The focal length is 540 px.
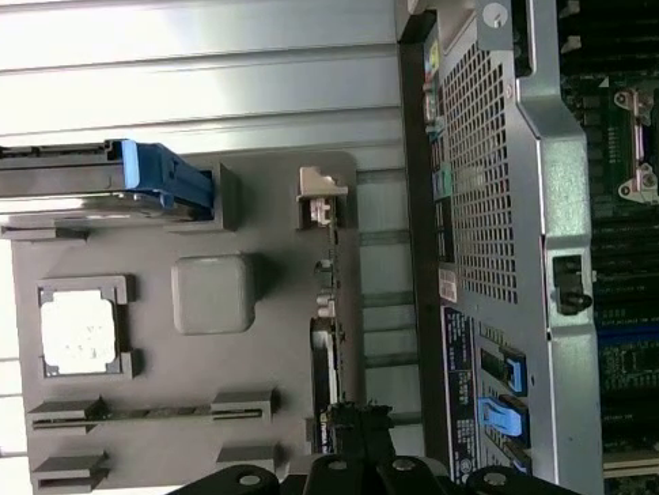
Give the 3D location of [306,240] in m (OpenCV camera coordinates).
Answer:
(-0.015, -0.005, 0.339)

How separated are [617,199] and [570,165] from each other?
0.591 ft

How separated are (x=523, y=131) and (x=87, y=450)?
1.036 ft

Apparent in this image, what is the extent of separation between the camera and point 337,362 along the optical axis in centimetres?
26.4

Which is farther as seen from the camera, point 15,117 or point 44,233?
point 15,117

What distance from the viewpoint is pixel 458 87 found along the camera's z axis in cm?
26.3

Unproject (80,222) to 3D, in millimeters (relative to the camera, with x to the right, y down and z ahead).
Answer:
(-134, -13, 287)

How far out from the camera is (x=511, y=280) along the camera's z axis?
20.9 cm

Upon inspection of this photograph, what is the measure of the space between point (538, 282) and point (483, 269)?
0.061m

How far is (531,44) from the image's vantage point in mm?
192

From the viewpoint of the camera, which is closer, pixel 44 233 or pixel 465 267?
pixel 465 267

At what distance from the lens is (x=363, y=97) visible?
13.47 inches

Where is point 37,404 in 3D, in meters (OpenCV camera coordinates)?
(-0.185, 0.099, 0.333)

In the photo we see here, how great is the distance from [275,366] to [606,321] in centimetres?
20.9

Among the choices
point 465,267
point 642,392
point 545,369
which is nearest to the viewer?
point 545,369

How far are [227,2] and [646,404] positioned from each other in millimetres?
366

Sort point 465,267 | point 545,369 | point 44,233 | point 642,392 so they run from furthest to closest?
point 642,392 → point 44,233 → point 465,267 → point 545,369

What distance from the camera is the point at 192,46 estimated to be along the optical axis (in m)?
0.342

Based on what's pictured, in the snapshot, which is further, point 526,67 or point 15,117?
point 15,117

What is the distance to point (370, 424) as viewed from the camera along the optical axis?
0.142 metres

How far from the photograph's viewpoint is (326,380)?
26.4cm

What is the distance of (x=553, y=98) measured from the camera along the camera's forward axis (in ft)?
0.627

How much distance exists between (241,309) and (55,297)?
0.180 meters
